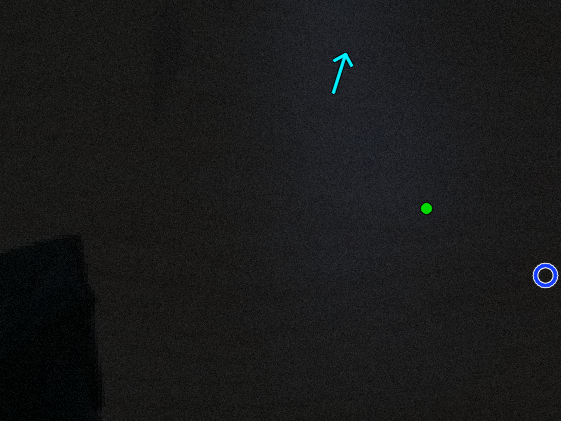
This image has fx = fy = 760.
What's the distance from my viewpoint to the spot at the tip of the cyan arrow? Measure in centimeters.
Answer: Approximately 29.6 centimetres.
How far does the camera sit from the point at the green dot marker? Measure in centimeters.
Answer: 21.9 centimetres.
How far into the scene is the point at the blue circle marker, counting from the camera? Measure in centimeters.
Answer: Depth: 20.0 centimetres.
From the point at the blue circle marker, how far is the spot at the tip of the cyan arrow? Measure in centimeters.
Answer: approx 13.2 centimetres
